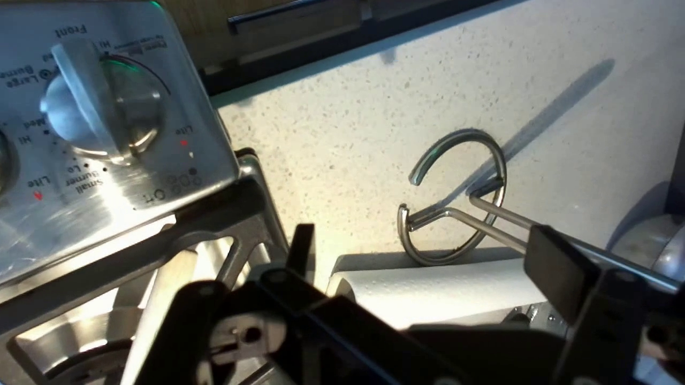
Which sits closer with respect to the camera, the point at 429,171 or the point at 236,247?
the point at 236,247

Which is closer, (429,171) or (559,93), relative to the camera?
(429,171)

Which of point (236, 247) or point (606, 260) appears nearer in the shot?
point (236, 247)

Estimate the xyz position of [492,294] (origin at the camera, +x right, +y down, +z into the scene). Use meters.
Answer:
(0.144, 0.099, 0.385)

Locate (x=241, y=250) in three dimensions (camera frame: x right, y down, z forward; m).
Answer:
(-0.060, 0.033, 0.227)

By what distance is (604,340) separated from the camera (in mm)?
82

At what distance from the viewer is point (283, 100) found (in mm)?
255

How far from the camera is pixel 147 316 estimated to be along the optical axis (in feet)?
0.71

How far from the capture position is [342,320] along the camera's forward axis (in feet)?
0.29

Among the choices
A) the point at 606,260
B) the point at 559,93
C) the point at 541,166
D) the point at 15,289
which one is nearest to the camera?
the point at 15,289

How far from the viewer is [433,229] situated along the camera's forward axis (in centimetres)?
37.9

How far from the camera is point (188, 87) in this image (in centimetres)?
20.9

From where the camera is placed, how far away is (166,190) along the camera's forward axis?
0.676 feet

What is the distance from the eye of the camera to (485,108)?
0.36 m

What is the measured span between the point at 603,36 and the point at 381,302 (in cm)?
37.0

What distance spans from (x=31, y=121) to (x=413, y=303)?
0.28 meters

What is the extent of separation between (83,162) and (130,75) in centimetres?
4.8

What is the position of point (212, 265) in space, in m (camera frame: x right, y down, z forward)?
(-0.079, 0.042, 0.231)

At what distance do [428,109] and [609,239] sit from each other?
468 mm

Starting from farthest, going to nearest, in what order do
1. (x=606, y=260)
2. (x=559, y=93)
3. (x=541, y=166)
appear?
1. (x=541, y=166)
2. (x=559, y=93)
3. (x=606, y=260)

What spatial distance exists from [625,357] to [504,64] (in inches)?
12.83

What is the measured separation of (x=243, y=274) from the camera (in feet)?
0.79

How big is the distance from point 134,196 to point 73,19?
88 mm
